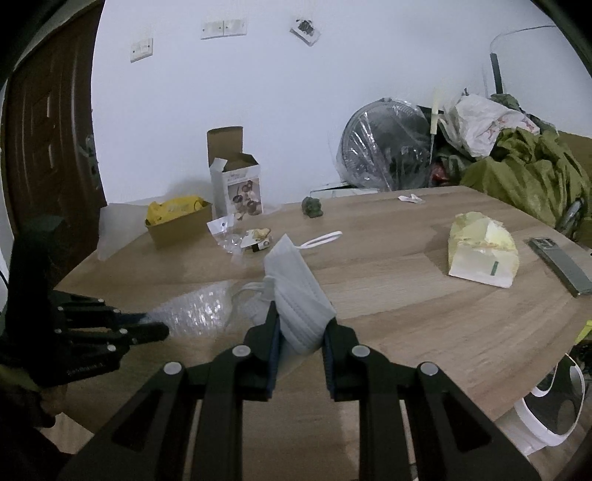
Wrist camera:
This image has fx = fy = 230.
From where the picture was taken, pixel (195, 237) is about 44 cm away.
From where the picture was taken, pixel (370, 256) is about 33 cm away.
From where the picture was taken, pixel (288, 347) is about 10 cm away.
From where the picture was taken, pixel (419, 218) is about 44 cm away.
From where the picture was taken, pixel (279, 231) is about 45 cm away.
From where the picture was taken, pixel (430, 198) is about 55 cm away.
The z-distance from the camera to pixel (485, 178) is 53 cm.
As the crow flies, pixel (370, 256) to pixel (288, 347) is 26 cm.
